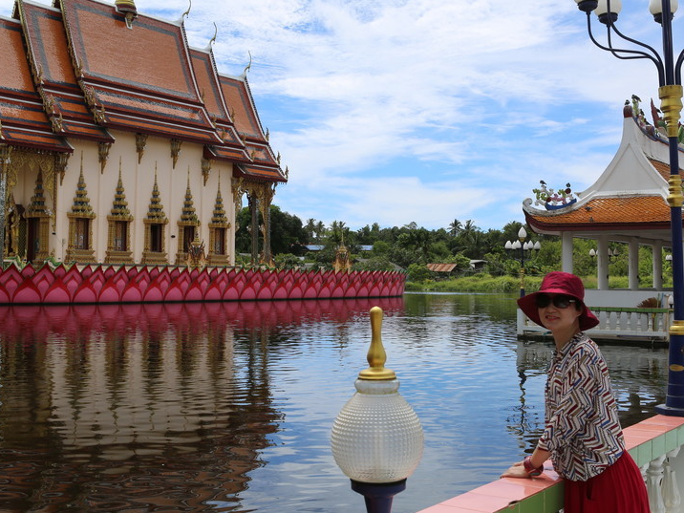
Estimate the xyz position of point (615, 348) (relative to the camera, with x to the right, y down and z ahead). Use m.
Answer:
(5.75, 1.92, 16.61)

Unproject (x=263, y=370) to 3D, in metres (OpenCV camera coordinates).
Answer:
(-1.16, 1.67, 11.62)

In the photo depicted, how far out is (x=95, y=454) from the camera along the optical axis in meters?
6.29

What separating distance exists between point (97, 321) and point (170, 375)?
10298 millimetres

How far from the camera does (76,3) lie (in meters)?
32.0

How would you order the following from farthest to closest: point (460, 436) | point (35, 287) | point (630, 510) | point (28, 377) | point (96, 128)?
point (96, 128) > point (35, 287) > point (28, 377) > point (460, 436) > point (630, 510)

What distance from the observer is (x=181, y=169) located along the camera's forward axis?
34177mm

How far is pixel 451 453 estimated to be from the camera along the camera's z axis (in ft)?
22.1

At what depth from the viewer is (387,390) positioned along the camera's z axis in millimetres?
2154

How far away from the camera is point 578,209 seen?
18.5 m

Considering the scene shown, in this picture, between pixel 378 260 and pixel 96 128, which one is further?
pixel 378 260

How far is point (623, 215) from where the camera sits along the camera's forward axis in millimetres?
17775

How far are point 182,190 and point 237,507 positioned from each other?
30109 millimetres

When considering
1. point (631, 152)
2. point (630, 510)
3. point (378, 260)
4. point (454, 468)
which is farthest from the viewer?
point (378, 260)

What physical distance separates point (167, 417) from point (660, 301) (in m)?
13.8

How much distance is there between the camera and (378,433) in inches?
83.6

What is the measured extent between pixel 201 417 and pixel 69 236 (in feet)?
78.1

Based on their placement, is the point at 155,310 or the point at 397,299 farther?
the point at 397,299

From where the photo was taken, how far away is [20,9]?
2996 centimetres

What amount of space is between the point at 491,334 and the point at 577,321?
17.1m

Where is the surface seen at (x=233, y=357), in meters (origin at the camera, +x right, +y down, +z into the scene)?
(-1.80, 1.67, 13.04)

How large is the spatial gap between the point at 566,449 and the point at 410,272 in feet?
225

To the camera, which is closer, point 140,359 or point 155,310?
point 140,359
